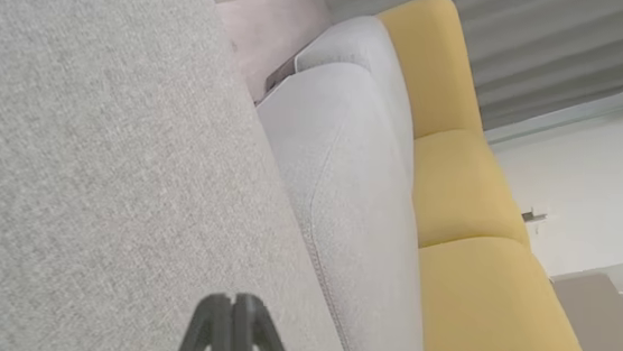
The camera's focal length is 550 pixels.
<question>Is the surface at x=502, y=345 at less than 0.83 m from the camera?</question>
<answer>no</answer>
<question>Identify the one closer to the camera: the surface at x=594, y=173 or the surface at x=522, y=62.</question>
<answer>the surface at x=594, y=173</answer>
<question>Checking: how far is the surface at x=136, y=130 from the surface at x=569, y=301 (metres)? No need to be exact.</question>
<answer>1.9 m</answer>
<question>How far back from the lens is the surface at x=136, y=130 (metres)? No need to be exact.</question>
<answer>0.2 m</answer>
<question>Going by depth from the camera, is the surface at x=226, y=335 the nearer one relative to the surface at x=196, y=129?</question>
<answer>yes</answer>
<question>Give me the range from the camera to the surface at x=569, y=301. (Unit: metres) No need to be exact.</question>
<answer>1.8 m</answer>
